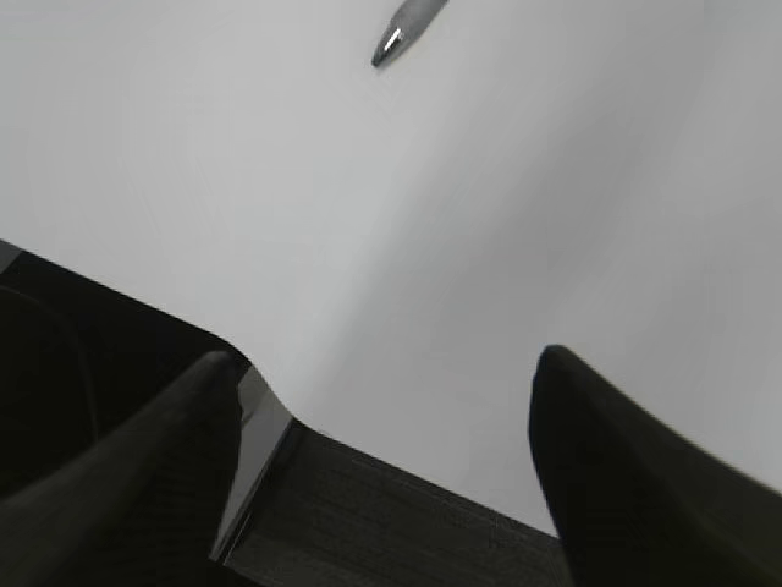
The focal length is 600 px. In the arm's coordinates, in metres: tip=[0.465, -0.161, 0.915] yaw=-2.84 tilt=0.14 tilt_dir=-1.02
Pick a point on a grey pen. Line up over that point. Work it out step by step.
Grey pen: at (406, 17)
Going straight down, the gripper lands at: (392, 239)
Offset right in the picture ≈ 0.004 m
Offset up in the picture ≈ 0.085 m
Picture right, in the arm's axes = (cos(yaw), sin(yaw)) = (cos(-2.84), sin(-2.84)) = (-0.955, -0.297)
Picture up, in the arm's axes = (-sin(yaw), cos(yaw)) = (0.297, -0.955)
Move = offset right × picture right + offset up × picture up = 0.004 × (-0.955, -0.297) + 0.085 × (0.297, -0.955) = (0.021, -0.082) m
New position = tip + move = (0.465, -0.161) + (0.021, -0.082) = (0.486, -0.243) m
Distance to move = √(0.021² + (-0.082)²) = 0.085 m
Lined up to begin with (within 0.02 m)? 0.085 ≥ 0.02, so no
